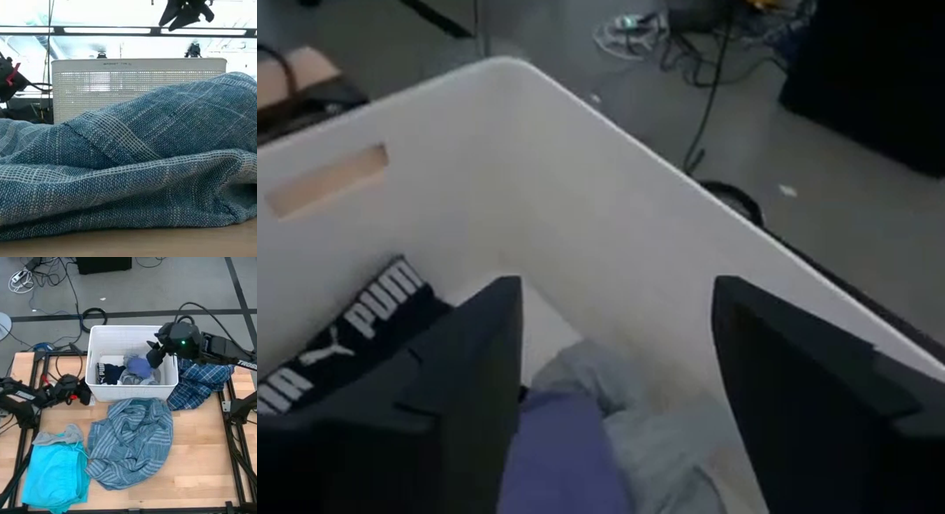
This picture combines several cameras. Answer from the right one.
Tell me the along-axis distance from the gripper's tips to the plain grey garment at (x=681, y=454). Report lengths in inches. 6.3 inches
Would you say the plain grey garment at (x=681, y=454) is left or right of the gripper? right
How far vertically does the plain grey garment at (x=681, y=454) sit from the gripper's forward line, in the gripper's own frame? Report lengths in inches. down: 7.7 inches
